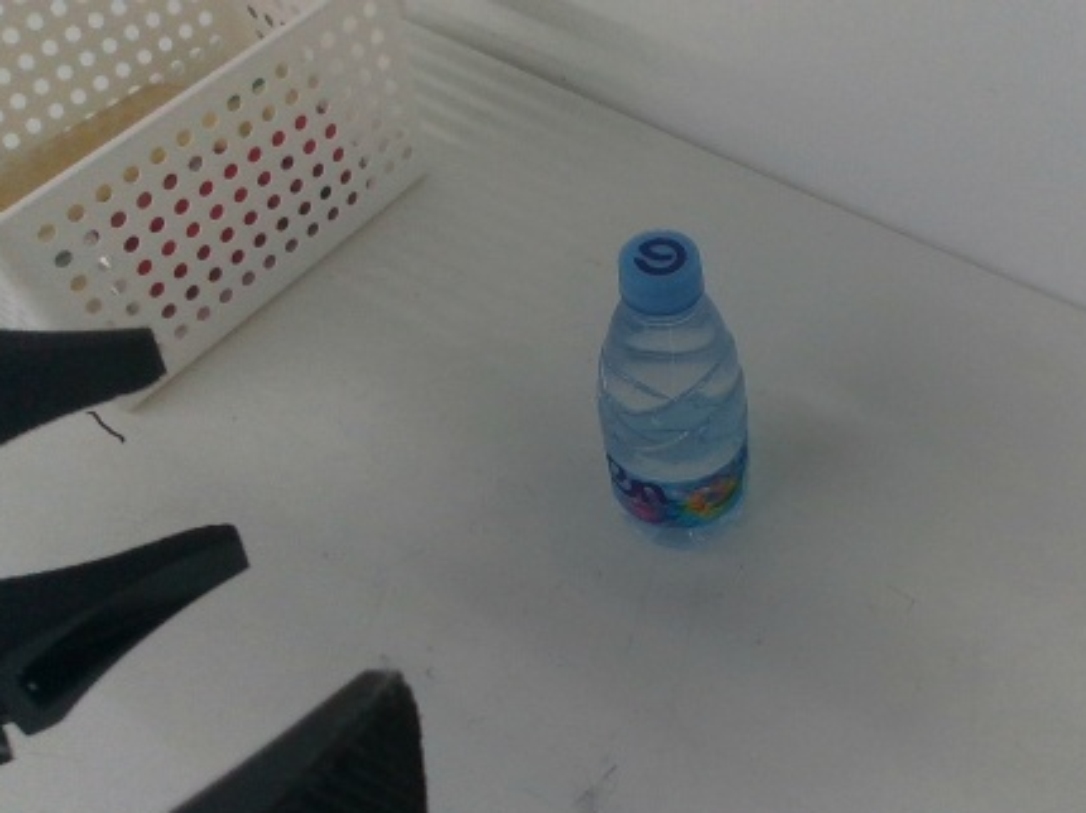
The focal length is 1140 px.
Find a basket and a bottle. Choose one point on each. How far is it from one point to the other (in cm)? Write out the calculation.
Basket: at (157, 241), depth: about 53.7 cm
Bottle: at (673, 405), depth: about 45.6 cm
Gap in the image plane: about 25.6 cm
Depth gap = 53.7 - 45.6 = 8.1 cm
Total distance = sqrt(gap in the image plane^2 + depth gap^2) = sqrt(25.6^2 + 8.1^2) = 26.9 cm
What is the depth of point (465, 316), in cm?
63.2
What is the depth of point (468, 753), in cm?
48.0
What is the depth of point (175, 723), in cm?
48.9
